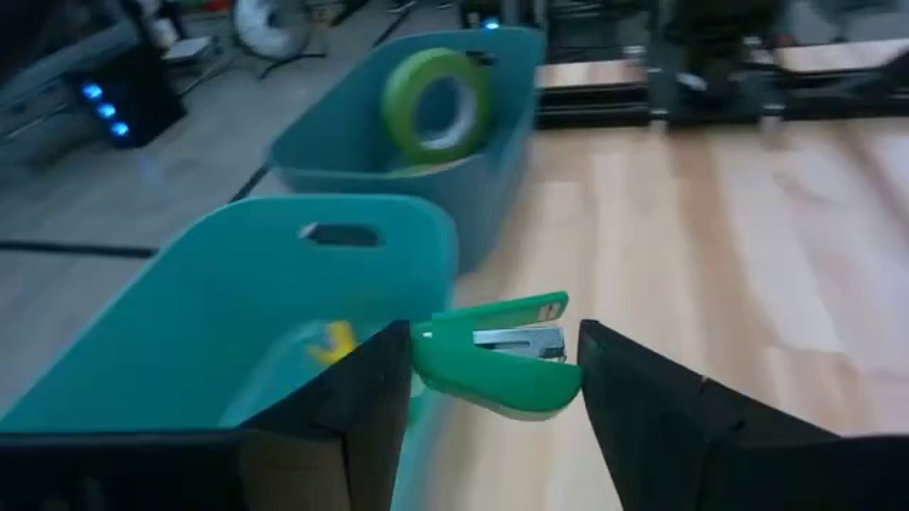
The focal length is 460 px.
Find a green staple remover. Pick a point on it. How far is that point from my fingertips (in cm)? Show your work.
Where the fingertips would meet: pixel (500, 340), depth ≈ 11.0 cm
Green staple remover: pixel (526, 388), depth ≈ 9.9 cm
Ahead = object depth - fingertip depth = 9.9 - 11.0 = -1.1 cm
Right of the fingertips ≈ 0.5 cm
Down from the fingertips ≈ 0.8 cm
Total distance = sqrt(ahead^2 + right^2 + down^2) = sqrt((-1.1)^2 + 0.5^2 + 0.8^2) = 1.4 cm
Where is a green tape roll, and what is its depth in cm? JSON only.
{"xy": [436, 64], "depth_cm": 45.2}
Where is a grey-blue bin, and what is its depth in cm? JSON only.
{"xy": [333, 155], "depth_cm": 43.6}
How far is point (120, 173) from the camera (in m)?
2.598
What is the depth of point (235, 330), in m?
0.333
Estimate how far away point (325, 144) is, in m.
0.429
